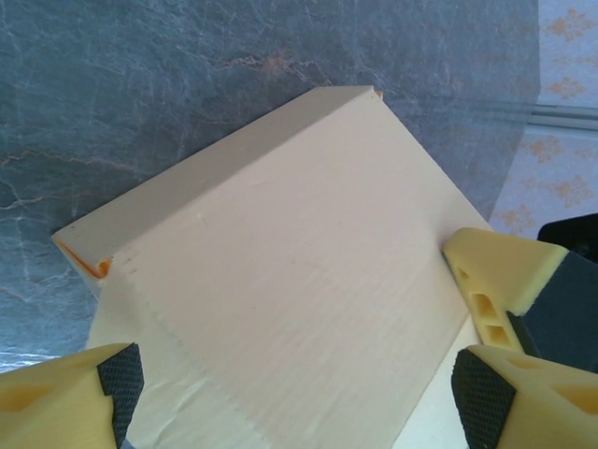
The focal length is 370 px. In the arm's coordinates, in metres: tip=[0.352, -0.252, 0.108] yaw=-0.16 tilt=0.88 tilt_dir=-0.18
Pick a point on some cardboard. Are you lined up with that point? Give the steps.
Cardboard: at (278, 282)
Where the gripper would land if lowered vertically: (226, 314)
Gap right in the picture ≈ 0.021 m
Gap up in the picture ≈ 0.001 m
Picture right, in the arm's axes = (cos(yaw), sin(yaw)) = (cos(-0.16), sin(-0.16)) = (0.987, -0.159)
Picture up, in the arm's axes = (-sin(yaw), cos(yaw)) = (0.159, 0.987)
Move = gap right · picture right + gap up · picture up = 0.021 · (0.987, -0.159) + 0.001 · (0.159, 0.987) = (0.021, -0.002) m
New position = tip + move = (0.352, -0.252) + (0.021, -0.002) = (0.373, -0.254) m
Distance to move = √(0.021² + (-0.002)²) = 0.021 m
Lined up (within 0.02 m)? 0.021 ≥ 0.02, so no
